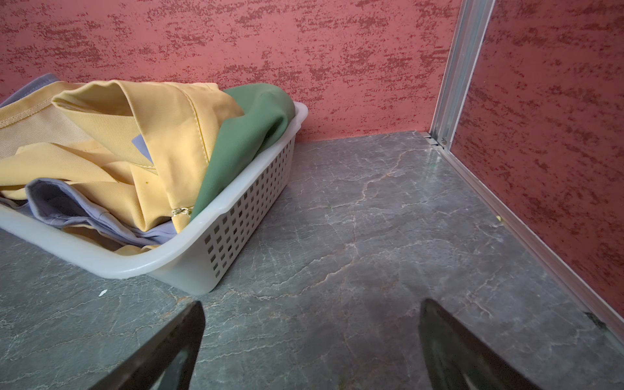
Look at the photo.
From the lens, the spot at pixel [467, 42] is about 36.2cm away.
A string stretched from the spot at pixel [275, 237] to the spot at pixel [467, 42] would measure 42.4cm.
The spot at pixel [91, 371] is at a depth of 18.1cm.
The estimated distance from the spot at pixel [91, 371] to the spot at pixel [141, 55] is 41.6cm.
